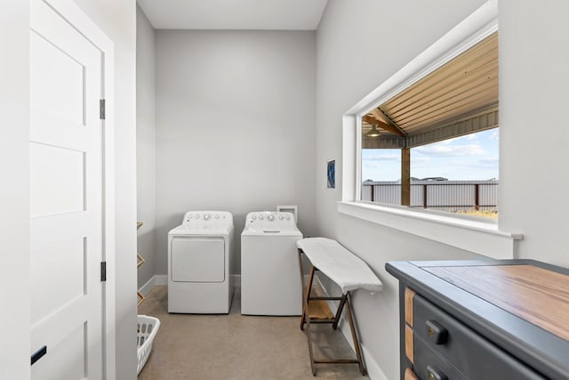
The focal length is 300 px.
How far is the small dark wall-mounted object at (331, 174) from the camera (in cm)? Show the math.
Endpoints: (331, 159), (331, 189)
True size ≈ 29.5 cm
Size in pixels = 189 − 159 = 30 px
Depth = focal length × true size ÷ size in pixels = 300 × 29.5 ÷ 30 = 295.0 cm
